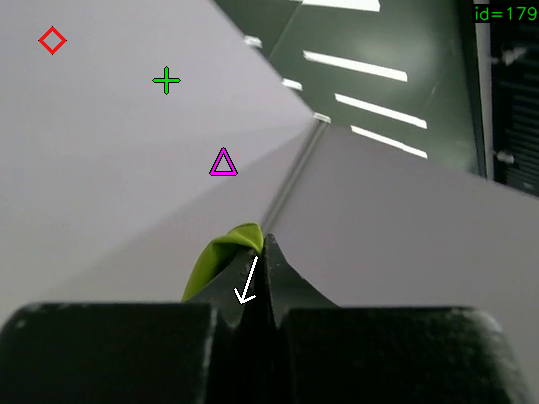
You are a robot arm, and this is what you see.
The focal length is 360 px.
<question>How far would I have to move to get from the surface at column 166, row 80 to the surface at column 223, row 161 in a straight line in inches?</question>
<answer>9.7 in</answer>
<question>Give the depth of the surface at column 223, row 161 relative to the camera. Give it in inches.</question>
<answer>34.3 in</answer>
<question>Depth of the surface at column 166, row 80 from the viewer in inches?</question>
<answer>26.8 in</answer>
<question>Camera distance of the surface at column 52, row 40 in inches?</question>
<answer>20.5 in</answer>
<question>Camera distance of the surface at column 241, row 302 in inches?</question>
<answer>3.3 in</answer>
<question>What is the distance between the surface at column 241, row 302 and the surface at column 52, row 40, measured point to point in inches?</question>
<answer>23.6 in</answer>
